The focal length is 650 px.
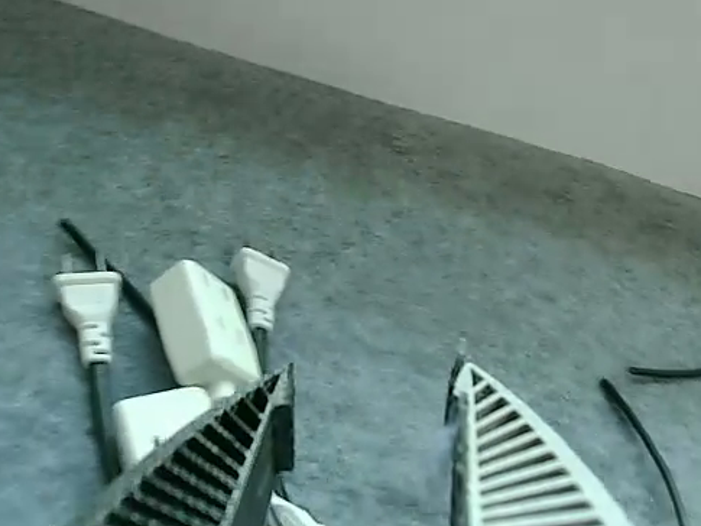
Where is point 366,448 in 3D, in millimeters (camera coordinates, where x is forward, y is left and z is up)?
(231, -6, -67)

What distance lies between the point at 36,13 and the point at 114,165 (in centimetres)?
15.8

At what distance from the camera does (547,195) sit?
41.8 cm

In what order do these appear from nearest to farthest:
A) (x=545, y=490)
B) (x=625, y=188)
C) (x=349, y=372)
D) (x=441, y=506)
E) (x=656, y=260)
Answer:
(x=545, y=490) → (x=441, y=506) → (x=349, y=372) → (x=656, y=260) → (x=625, y=188)

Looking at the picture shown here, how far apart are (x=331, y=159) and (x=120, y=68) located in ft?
0.441

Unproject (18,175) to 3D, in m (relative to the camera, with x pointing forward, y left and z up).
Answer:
(0.287, 0.147, 0.039)

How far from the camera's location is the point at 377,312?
0.289m

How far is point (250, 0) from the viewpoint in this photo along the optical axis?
1.335ft

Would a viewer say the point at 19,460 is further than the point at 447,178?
No

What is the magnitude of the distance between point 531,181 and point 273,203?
0.603ft

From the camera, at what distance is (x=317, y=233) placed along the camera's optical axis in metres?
0.320

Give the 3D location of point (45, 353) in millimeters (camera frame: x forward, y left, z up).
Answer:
(221, 105, -31)

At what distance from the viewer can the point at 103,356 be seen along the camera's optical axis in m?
0.220

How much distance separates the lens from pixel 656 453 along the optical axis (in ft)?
0.878

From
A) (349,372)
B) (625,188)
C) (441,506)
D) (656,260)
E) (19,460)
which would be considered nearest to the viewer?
(19,460)

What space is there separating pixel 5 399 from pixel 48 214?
96 mm

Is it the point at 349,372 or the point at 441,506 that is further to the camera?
the point at 349,372

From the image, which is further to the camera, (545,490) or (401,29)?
(401,29)

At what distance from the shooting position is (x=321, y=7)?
0.408 metres

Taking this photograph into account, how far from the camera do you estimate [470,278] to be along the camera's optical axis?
330 millimetres

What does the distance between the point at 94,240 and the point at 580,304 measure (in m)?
0.237

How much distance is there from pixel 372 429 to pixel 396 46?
0.270m

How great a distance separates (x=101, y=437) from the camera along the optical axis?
199 mm
